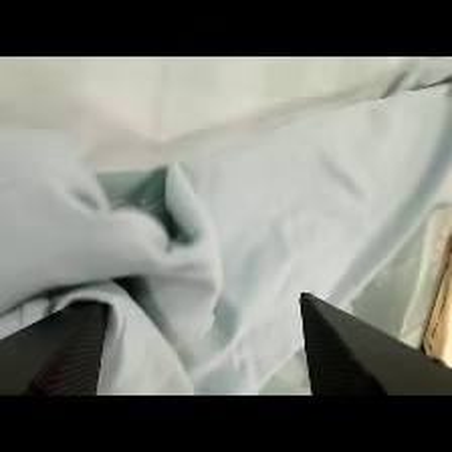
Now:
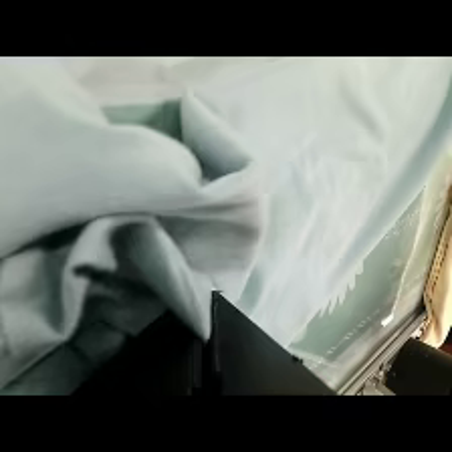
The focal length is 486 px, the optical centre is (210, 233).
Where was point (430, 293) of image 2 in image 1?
[430, 339]
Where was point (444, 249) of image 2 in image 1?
[444, 295]
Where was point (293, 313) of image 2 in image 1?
[281, 351]
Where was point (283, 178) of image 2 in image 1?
[270, 231]
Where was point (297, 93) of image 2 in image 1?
[283, 160]
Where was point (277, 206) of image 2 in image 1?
[264, 255]
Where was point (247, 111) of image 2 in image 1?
[235, 176]
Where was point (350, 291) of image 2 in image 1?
hidden
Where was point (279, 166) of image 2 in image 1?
[266, 221]
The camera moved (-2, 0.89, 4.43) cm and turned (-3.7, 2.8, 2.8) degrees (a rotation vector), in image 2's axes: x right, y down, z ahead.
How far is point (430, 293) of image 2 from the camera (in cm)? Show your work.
Same point in image 1: (430, 339)
Lens distortion: small
Corrected for the turn = (430, 339) rotated by (3.7, -2.8, -2.8) degrees = (404, 295)
Shift in x = 404 - 430 = -26 px
Pixels from centre = 404 - 210 = 194 px
Depth = (focal length * move right - pixels from centre * move ahead) / shift = (486 * (-2) - 194 * 4.43) / (-26) = (-972 - 859.42) / (-26) = -1831.42 / (-26) = 70.4 cm
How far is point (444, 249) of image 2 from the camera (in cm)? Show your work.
Same point in image 1: (444, 295)
Lens distortion: small
Corrected for the turn = (444, 295) rotated by (3.7, -2.8, -2.8) degrees = (416, 252)
Shift in x = 416 - 444 = -28 px
Pixels from centre = 416 - 210 = 206 px
Depth = (focal length * move right - pixels from centre * move ahead) / shift = (486 * (-2) - 206 * 4.43) / (-28) = (-972 - 912.58) / (-28) = -1884.58 / (-28) = 67.3 cm
